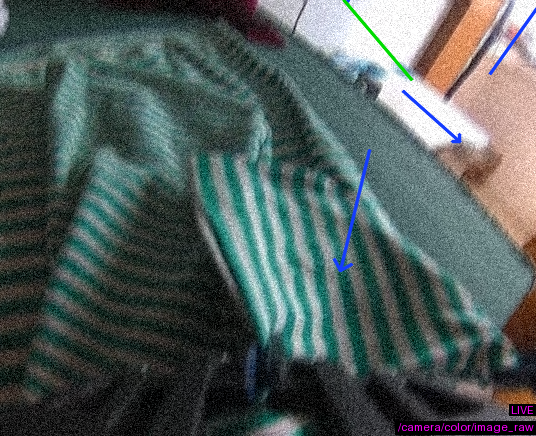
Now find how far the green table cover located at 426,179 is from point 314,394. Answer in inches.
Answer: 14.9 in
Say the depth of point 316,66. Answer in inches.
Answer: 20.9 in
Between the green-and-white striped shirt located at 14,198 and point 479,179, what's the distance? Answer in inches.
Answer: 106.6 in
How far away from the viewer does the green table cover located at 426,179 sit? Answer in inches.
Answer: 16.2 in
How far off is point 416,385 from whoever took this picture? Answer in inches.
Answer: 3.2 in
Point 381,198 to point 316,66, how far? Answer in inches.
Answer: 11.2 in
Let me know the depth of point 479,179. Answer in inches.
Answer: 91.8 in
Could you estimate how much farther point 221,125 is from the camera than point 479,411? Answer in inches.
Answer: 10.0 in
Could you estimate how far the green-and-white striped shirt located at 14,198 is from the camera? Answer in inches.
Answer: 8.3 in
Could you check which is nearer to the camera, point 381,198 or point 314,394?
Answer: point 314,394
